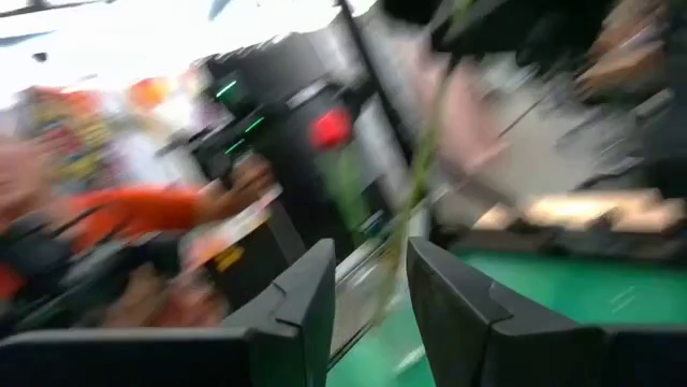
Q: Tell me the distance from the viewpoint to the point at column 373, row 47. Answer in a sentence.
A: Looking through the camera, the point at column 373, row 47 is about 0.56 m away.
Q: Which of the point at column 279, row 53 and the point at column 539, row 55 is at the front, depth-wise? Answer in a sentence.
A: In the comparison between the point at column 279, row 53 and the point at column 539, row 55, the closer to the camera is the point at column 539, row 55.
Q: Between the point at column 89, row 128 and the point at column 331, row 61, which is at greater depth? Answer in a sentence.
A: Between the point at column 89, row 128 and the point at column 331, row 61, the greater distance from the camera belongs to the point at column 331, row 61.
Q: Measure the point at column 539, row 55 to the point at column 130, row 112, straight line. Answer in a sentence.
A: As the crow flies, the point at column 539, row 55 to the point at column 130, row 112 is 1.92 m.
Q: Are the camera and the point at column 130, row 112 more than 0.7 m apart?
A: Yep.
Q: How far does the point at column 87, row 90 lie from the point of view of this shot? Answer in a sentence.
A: The picture puts the point at column 87, row 90 at a depth of 1.59 m.
